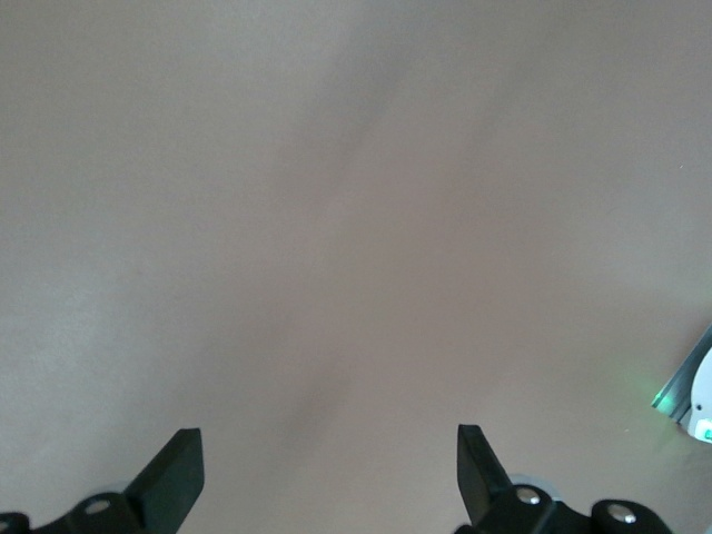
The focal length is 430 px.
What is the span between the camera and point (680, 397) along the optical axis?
53.1 centimetres

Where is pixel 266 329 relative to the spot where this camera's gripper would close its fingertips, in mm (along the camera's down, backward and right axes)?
(-15, -185, -65)

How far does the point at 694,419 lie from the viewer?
510 millimetres

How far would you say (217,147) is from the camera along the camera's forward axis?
30.2cm

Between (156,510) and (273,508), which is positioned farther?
(273,508)

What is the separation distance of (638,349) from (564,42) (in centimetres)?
33.9

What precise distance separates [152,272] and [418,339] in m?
0.23

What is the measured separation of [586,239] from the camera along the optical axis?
16.47 inches

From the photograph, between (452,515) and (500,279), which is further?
(452,515)

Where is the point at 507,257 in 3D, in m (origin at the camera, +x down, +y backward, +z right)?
(-0.013, -0.397, 0.137)

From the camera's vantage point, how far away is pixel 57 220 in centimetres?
28.6

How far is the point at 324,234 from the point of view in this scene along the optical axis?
341 mm

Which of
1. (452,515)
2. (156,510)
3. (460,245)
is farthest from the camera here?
(452,515)

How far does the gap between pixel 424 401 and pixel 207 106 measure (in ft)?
1.03

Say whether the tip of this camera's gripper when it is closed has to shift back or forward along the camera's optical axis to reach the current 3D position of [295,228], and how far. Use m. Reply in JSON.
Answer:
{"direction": "forward", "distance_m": 0.169}

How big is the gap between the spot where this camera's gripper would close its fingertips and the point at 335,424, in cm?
24.2

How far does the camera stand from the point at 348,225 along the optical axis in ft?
1.13

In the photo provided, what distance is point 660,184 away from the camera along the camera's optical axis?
0.43m

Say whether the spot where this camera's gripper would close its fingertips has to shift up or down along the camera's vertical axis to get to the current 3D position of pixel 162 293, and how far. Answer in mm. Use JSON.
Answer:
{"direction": "up", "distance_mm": 46}

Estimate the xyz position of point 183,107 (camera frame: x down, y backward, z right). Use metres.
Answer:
(-0.111, -0.289, -0.119)

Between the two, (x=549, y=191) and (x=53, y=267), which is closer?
(x=53, y=267)

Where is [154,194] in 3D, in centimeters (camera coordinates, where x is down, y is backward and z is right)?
(-5.4, -29.8, -14.3)

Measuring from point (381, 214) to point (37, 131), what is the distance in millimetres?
239

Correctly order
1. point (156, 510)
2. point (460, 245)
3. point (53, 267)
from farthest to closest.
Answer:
point (460, 245)
point (53, 267)
point (156, 510)

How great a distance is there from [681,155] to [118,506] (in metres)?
0.52

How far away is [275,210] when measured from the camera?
32.5 cm

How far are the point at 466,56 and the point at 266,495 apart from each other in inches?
16.31
